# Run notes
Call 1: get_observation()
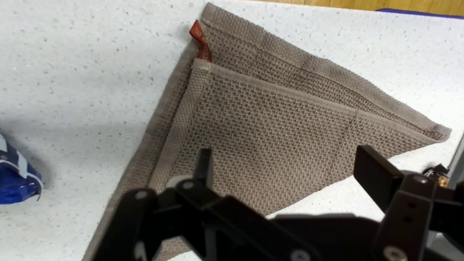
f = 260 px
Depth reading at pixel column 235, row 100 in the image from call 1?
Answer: 0.275 m
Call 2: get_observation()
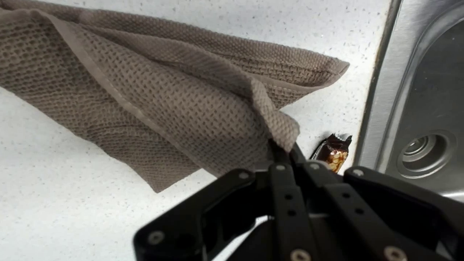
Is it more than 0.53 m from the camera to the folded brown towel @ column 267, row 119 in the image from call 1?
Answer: no
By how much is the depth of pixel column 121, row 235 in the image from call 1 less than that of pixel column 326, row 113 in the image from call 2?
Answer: 0.202 m
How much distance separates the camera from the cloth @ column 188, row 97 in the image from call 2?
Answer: 0.185 m
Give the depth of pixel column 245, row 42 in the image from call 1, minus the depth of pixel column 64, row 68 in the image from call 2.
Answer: 0.053 m
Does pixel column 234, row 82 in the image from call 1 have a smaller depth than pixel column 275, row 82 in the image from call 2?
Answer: no
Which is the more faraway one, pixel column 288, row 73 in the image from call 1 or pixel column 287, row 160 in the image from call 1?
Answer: pixel column 287, row 160 in the image from call 1
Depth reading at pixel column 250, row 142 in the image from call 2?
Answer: 0.186 m
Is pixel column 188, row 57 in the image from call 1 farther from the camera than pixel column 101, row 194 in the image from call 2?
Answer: no
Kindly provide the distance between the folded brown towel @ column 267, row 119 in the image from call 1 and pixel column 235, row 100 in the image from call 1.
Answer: 0.044 m
